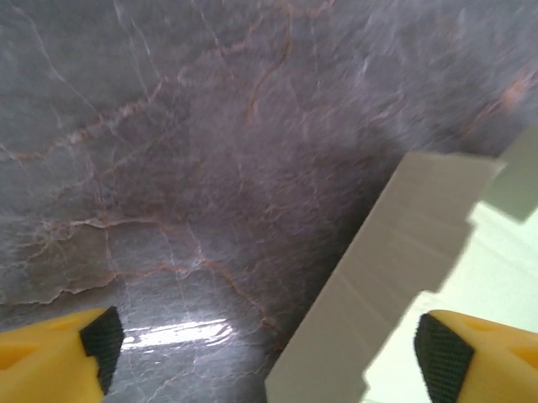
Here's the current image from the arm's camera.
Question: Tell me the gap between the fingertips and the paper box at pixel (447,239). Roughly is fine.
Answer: 5 centimetres

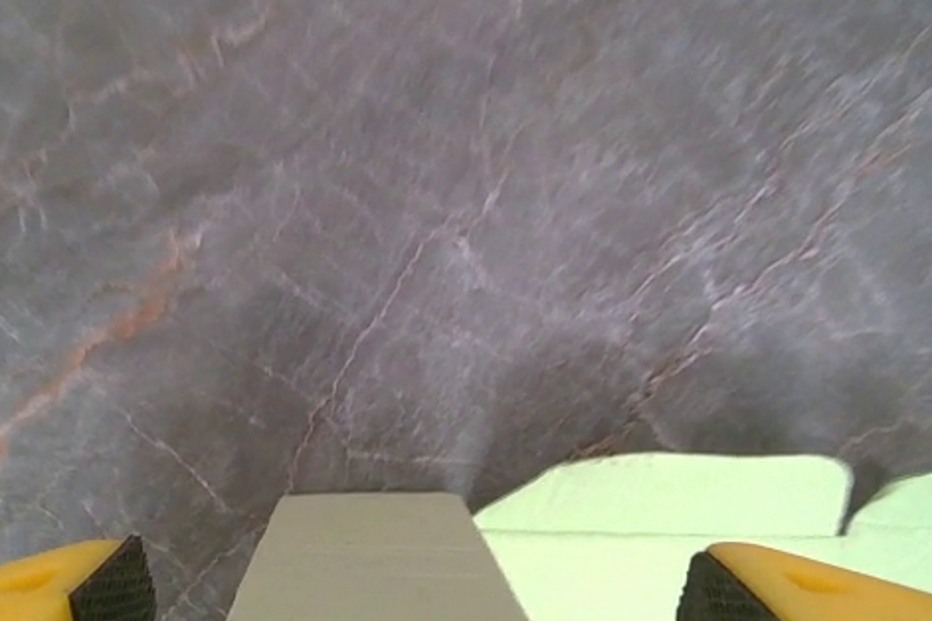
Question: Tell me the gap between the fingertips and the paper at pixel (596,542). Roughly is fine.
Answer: 10 centimetres

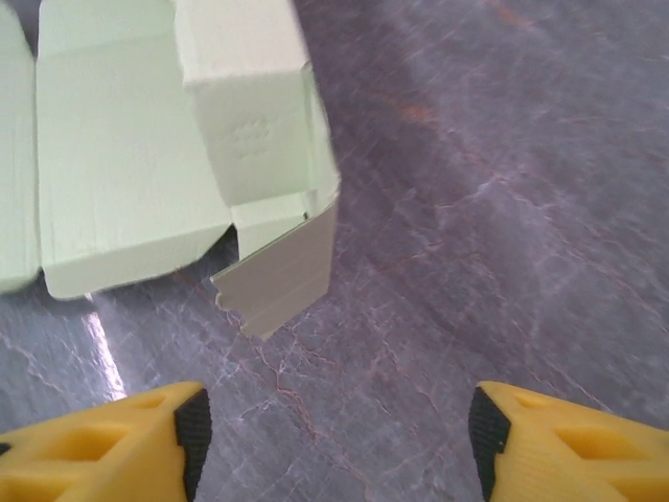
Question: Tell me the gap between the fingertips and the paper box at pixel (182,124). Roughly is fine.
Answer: 21 centimetres

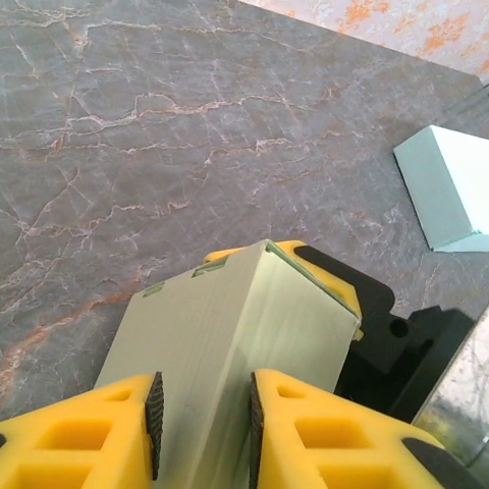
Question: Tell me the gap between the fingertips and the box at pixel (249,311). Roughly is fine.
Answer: 2 centimetres

